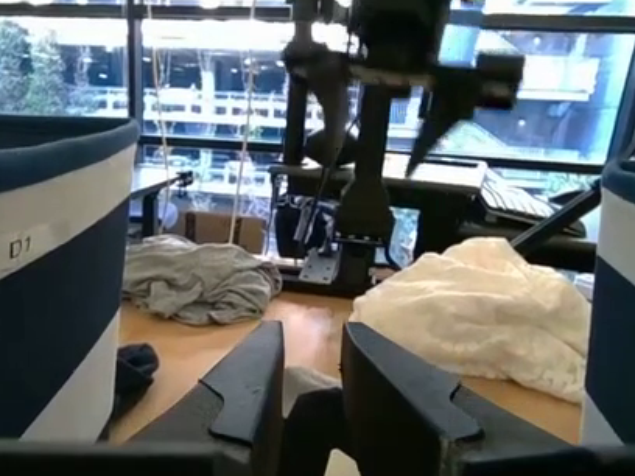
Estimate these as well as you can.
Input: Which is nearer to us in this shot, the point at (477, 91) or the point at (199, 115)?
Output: The point at (477, 91), by the look of it.
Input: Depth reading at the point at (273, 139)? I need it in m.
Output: Roughly 3.46 m.
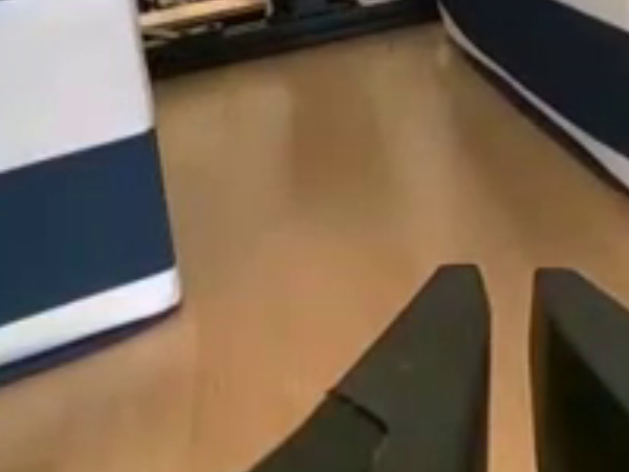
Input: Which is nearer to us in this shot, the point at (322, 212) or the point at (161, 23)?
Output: The point at (322, 212), by the look of it.
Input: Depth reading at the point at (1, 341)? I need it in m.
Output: Roughly 0.45 m.
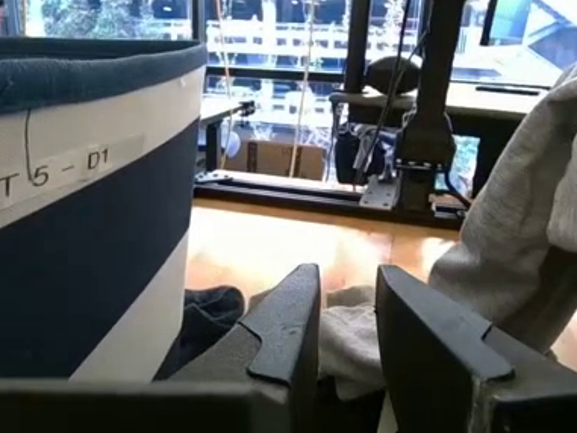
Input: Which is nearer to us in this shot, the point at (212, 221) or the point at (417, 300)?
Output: The point at (417, 300), by the look of it.
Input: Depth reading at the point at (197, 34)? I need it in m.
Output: Roughly 3.44 m.
